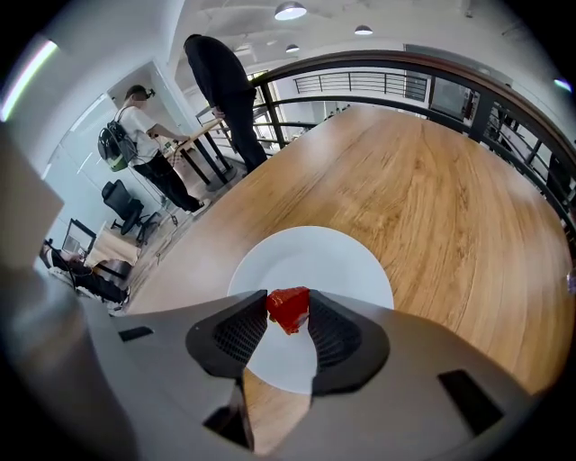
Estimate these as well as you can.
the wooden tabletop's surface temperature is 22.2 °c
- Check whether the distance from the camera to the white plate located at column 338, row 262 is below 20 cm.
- Yes.
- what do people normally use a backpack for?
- it's for carrying your things around on your back.
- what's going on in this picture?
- a gripper is holding a small red object above a white plate on a wooden table, with a few people in the room behind.
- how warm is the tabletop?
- 22.2 °c
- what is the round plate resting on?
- it's on the wooden table.
